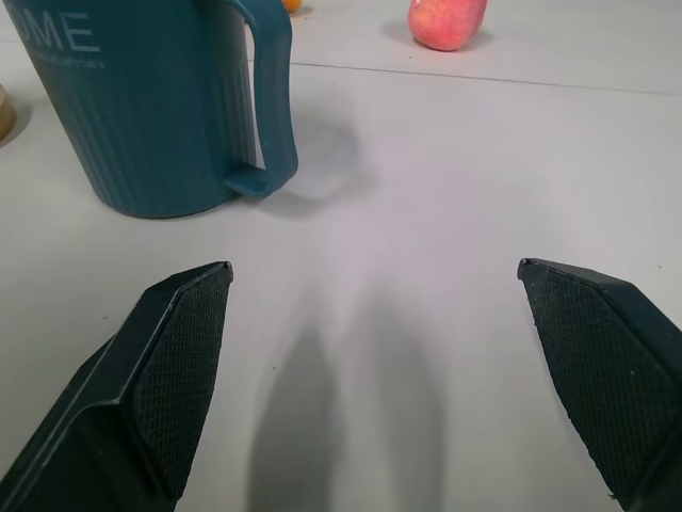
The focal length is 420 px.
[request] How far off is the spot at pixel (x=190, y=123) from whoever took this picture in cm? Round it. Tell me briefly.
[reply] Depth: 15 centimeters.
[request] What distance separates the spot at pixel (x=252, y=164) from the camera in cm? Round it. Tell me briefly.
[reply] Roughly 18 centimeters.
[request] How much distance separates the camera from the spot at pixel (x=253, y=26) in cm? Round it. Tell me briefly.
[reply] 12 centimeters from the camera.
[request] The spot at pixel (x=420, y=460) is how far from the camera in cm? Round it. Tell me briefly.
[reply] It's 11 centimeters away.
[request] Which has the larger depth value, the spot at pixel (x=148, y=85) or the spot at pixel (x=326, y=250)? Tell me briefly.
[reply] The spot at pixel (x=326, y=250) is the farther one.
